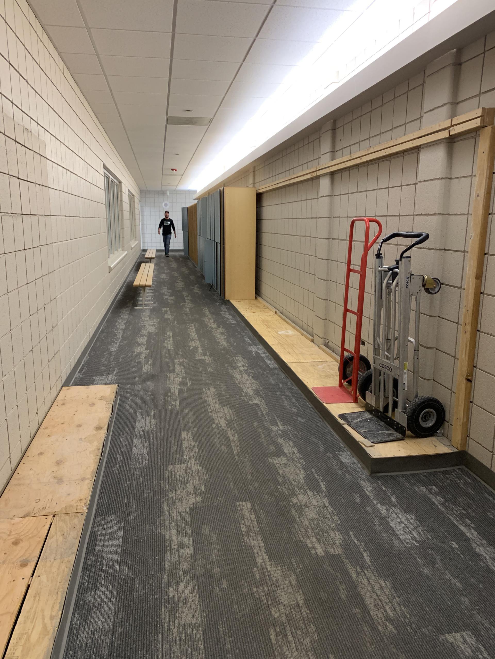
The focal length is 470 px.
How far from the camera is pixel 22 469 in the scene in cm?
225

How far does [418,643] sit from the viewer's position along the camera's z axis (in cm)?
151

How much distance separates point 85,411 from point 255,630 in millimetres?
1814

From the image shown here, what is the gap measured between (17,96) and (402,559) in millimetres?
2952

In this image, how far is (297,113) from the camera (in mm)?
5332

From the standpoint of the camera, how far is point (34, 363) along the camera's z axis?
2.71 meters

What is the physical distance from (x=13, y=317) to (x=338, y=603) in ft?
6.27

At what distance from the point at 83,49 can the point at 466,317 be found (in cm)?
350

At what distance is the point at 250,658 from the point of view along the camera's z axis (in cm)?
146

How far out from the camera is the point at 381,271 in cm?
288

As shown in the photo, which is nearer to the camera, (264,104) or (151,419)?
(151,419)

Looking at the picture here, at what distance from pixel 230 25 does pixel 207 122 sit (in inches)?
129

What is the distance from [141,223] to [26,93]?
17390 millimetres

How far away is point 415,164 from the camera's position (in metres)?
3.02

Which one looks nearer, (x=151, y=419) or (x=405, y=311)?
(x=405, y=311)

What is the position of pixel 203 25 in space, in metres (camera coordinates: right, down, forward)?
(-0.31, -2.13, 3.29)

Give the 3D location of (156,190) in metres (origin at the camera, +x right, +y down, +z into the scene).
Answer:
(-3.68, -5.65, 19.05)

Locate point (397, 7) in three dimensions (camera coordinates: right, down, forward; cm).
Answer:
(98, -210, 306)

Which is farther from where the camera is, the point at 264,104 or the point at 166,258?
the point at 166,258

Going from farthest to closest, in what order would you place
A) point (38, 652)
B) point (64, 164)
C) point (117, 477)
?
point (64, 164) → point (117, 477) → point (38, 652)

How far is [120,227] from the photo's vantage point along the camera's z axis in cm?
1001

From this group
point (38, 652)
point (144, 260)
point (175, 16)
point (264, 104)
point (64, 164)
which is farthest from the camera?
point (144, 260)

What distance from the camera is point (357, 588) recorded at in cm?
174
